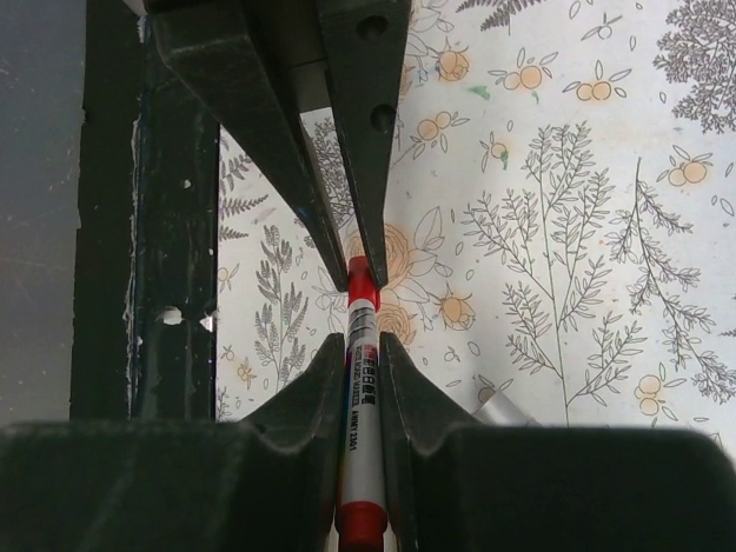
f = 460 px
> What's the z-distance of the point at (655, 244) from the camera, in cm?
roughly 22.5 cm
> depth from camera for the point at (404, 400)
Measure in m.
roughly 0.090 m
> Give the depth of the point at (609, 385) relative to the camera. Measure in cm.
roughly 22.5 cm
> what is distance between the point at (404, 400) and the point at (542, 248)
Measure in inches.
roughly 6.9 in
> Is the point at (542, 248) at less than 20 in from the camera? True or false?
true
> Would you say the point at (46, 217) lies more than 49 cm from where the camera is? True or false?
false
